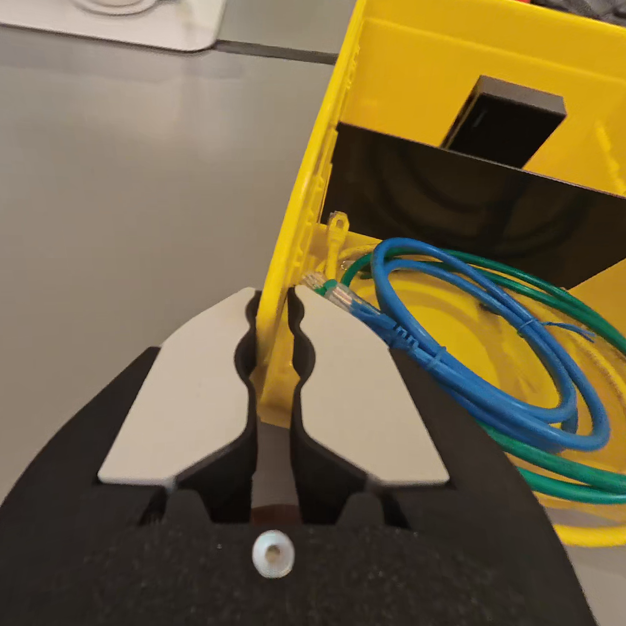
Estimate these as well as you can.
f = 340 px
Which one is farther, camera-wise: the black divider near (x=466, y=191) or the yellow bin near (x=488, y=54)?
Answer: The yellow bin lies farther out.
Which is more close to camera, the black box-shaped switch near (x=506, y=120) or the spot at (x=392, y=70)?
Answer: The black box-shaped switch near (x=506, y=120) is the nearer one.
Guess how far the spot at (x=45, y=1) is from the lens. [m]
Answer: Somewhere near 0.335 m.
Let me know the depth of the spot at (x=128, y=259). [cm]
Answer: I'd estimate 21.3 cm.
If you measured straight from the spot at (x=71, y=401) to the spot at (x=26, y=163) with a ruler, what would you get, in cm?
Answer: Around 19.2 cm.
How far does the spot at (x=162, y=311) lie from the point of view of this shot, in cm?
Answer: It's roughly 20.0 cm from the lens.
